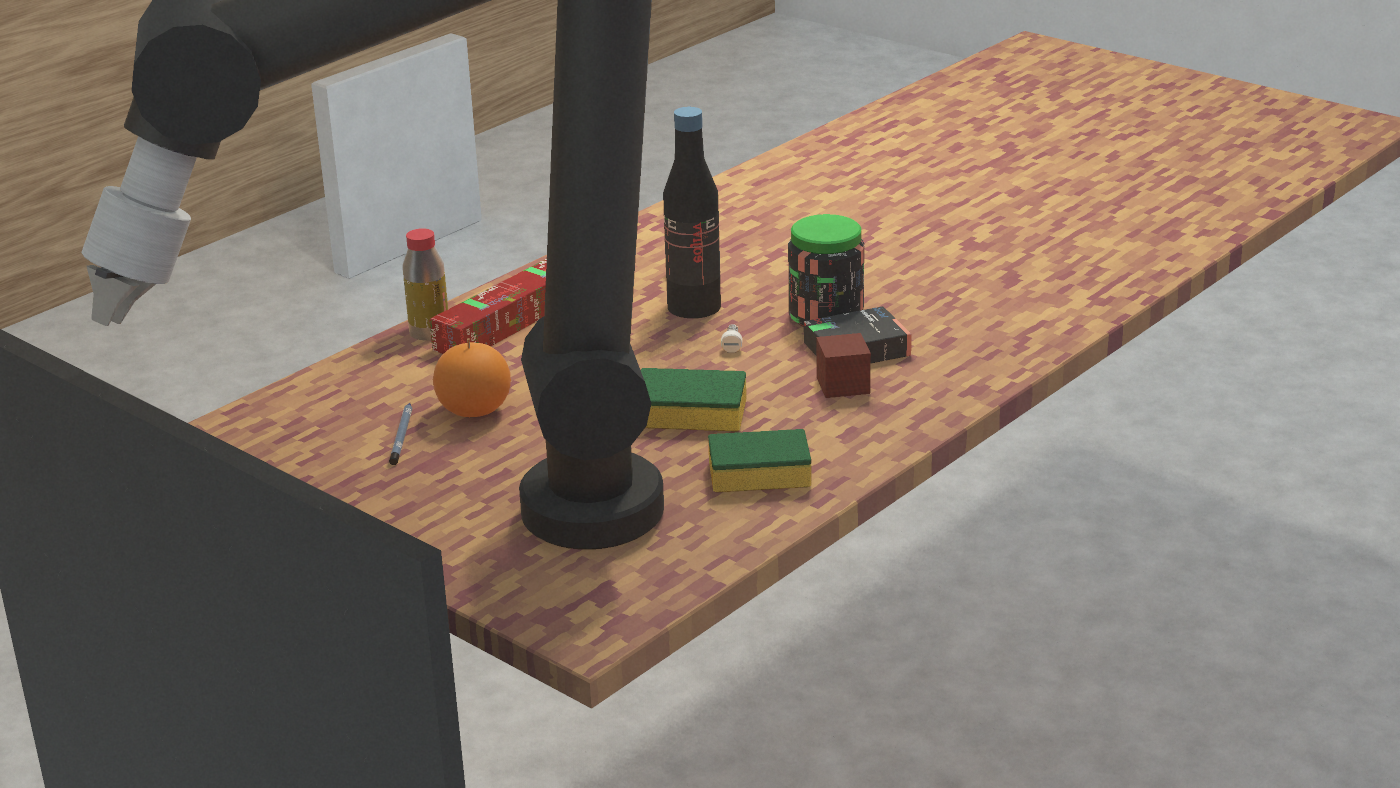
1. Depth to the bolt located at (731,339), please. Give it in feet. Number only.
7.3
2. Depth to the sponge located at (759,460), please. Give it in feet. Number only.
6.5
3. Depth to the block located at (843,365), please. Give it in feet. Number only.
7.0
